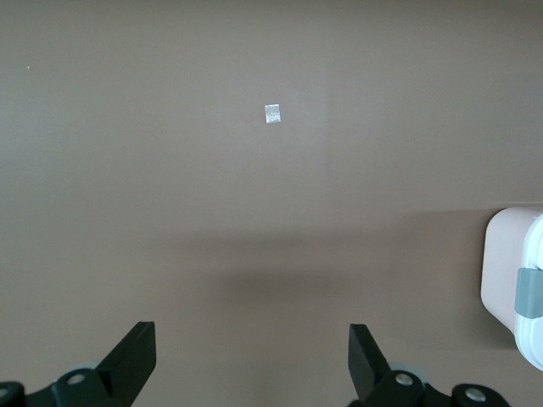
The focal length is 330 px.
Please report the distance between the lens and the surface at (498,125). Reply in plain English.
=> I'd estimate 0.542 metres.
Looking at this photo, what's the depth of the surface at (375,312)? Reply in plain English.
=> Around 0.589 metres.
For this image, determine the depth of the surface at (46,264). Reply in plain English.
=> It's 0.592 metres away.
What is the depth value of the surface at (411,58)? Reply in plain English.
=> Roughly 0.530 metres.
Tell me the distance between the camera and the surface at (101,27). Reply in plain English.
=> Maybe 0.534 metres.
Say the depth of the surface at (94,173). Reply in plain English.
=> 0.567 metres, roughly.
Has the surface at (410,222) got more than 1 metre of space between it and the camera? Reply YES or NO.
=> NO
